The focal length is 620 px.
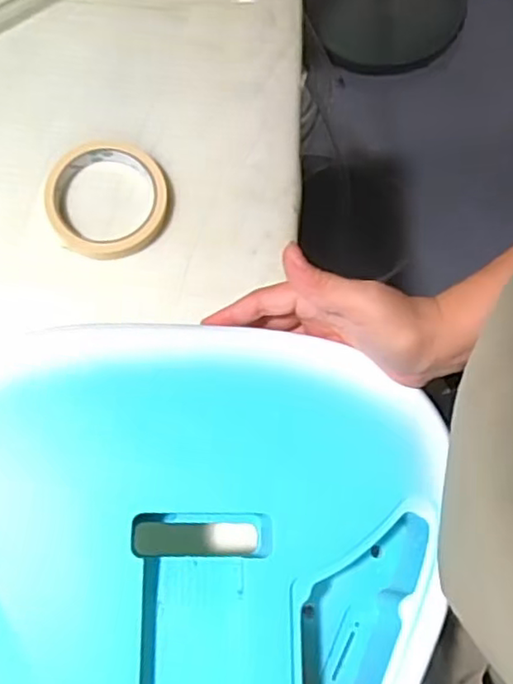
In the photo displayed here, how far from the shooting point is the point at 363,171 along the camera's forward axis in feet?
4.385

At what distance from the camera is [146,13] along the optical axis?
55.2cm

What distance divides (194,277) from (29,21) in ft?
0.890

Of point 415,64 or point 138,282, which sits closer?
point 138,282

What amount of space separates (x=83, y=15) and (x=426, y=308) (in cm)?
40.8

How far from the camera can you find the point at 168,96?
534 mm

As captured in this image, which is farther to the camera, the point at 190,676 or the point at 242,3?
the point at 242,3

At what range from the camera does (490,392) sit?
0.793ft

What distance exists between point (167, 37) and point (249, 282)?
233 millimetres

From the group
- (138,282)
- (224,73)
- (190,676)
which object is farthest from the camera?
(224,73)

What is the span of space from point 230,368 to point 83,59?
32.9 centimetres

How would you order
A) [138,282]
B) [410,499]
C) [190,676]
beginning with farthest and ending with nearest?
[138,282], [410,499], [190,676]

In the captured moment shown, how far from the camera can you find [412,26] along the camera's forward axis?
1397 millimetres

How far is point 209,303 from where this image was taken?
48.8cm

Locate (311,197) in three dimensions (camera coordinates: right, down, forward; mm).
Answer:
(109, -289, 1281)

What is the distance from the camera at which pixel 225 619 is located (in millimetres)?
347

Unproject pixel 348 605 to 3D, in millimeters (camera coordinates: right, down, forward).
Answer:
(56, 163, 382)

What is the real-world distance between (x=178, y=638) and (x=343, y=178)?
1.124 m

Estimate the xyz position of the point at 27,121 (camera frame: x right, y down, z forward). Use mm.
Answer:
(-189, -182, 512)

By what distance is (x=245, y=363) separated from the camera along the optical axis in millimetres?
374

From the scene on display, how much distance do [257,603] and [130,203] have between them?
31.6 centimetres

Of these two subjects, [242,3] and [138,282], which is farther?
[242,3]

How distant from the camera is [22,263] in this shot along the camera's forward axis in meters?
0.488
